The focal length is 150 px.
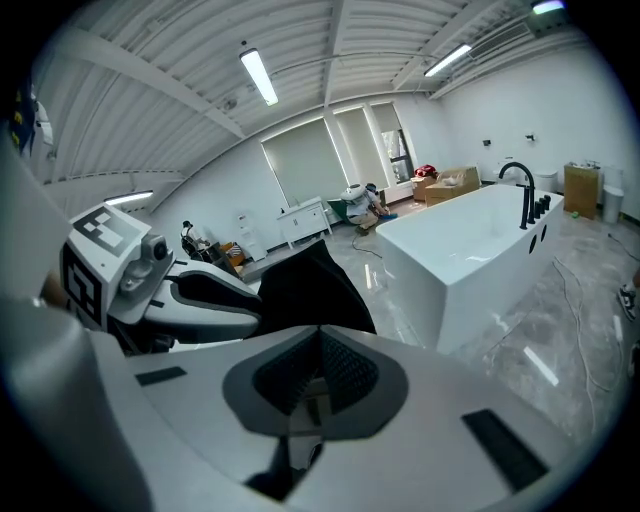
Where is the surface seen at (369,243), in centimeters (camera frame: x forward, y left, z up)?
(220.6, -74.1, 13.3)

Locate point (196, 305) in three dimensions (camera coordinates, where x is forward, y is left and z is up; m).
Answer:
(0.104, 0.107, -0.046)

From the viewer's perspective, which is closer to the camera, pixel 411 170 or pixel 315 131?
pixel 315 131

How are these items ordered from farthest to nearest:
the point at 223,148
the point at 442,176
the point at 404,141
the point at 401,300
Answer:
the point at 404,141, the point at 223,148, the point at 442,176, the point at 401,300

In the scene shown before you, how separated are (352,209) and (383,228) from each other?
1613 mm

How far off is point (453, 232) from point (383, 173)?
11.377 ft

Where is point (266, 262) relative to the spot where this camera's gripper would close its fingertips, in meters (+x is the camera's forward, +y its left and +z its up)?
(3.146, 1.197, -0.175)

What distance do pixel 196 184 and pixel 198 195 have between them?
11.46 inches

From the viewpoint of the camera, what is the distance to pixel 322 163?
3216mm

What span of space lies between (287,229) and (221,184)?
2.05 meters

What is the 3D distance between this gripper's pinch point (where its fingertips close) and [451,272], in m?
0.57

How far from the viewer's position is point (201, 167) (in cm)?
280.7

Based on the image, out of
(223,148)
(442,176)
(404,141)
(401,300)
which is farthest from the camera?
(404,141)

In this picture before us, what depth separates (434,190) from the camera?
1.95m

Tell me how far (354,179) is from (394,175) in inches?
42.72

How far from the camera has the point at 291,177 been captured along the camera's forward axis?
3.27 meters

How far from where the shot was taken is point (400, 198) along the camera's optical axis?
139.63 inches

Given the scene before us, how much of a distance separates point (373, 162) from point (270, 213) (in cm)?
282.5

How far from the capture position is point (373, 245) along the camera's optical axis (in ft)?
6.91

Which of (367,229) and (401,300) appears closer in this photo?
(401,300)

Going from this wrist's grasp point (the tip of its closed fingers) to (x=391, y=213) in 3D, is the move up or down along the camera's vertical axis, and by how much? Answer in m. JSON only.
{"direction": "up", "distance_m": 0.900}

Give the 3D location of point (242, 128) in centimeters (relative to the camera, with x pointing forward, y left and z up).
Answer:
(248.8, 168.0, 267.7)

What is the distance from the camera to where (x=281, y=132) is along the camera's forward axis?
9.375ft

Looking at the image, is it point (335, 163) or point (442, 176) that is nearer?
point (442, 176)

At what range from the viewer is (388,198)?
3.57 m

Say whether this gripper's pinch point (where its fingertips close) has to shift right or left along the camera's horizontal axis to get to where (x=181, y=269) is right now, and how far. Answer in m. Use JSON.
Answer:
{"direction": "left", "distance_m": 0.147}

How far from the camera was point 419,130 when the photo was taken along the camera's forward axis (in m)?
2.81
